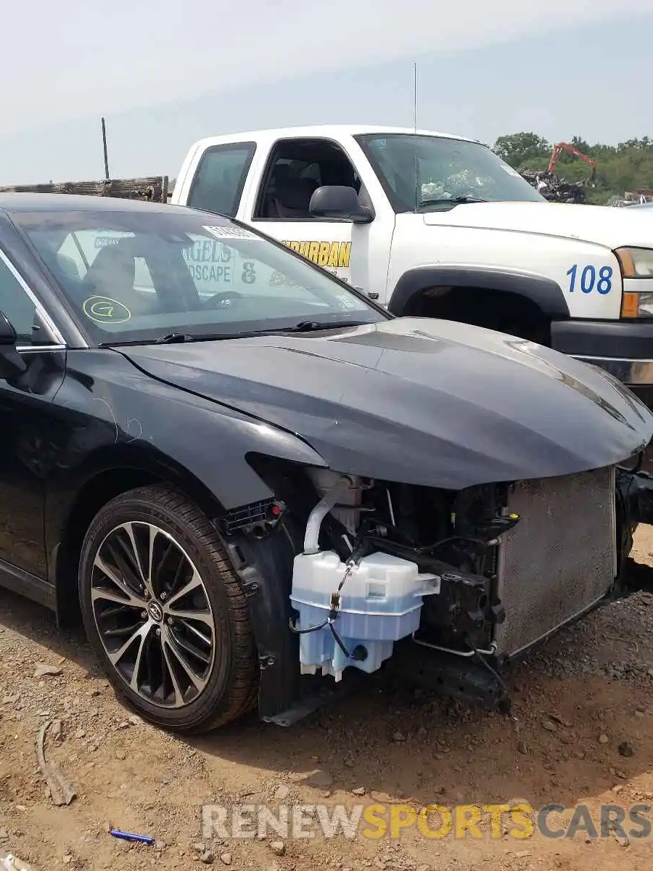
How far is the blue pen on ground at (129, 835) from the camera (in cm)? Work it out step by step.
Edges: (108, 831), (155, 842)
Physical size ≈ 13.2 cm
Size in the image = √((155 − 108)² + (842 − 831)²) = 48 px
Focal length ≈ 930 px
Depth = focal length × physical size ÷ size in the image = 930 × 13.2 ÷ 48 = 255.8 cm
